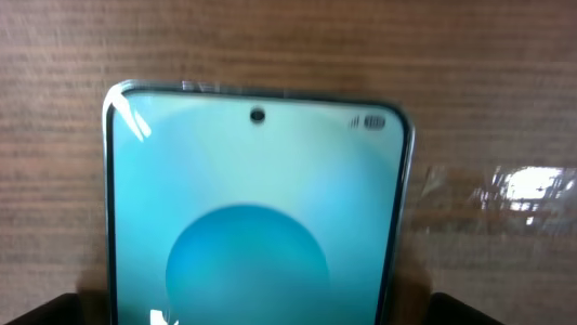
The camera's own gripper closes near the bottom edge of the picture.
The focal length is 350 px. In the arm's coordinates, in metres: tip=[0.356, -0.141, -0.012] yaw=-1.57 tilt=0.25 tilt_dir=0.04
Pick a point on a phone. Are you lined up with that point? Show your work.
Phone: at (251, 324)
Going straight down, the gripper lands at: (254, 312)
Error right in the picture: about 0.000 m
Error up in the picture: about -0.004 m
Picture right, in the arm's axes = (cos(yaw), sin(yaw)) = (cos(-1.57), sin(-1.57)) = (0.001, -1.000)
Picture up, in the arm's axes = (-sin(yaw), cos(yaw)) = (1.000, 0.001)
Move = error right * picture right + error up * picture up = 0.000 * (0.001, -1.000) + (-0.004) * (1.000, 0.001) = (-0.004, 0.000) m
Target = tip + move = (0.356, -0.141) + (-0.004, 0.000) = (0.352, -0.141) m
Distance to move = sqrt((-0.004)^2 + 0.000^2) = 0.004 m
Lined up (within 0.02 m)? 0.004 < 0.02, so yes
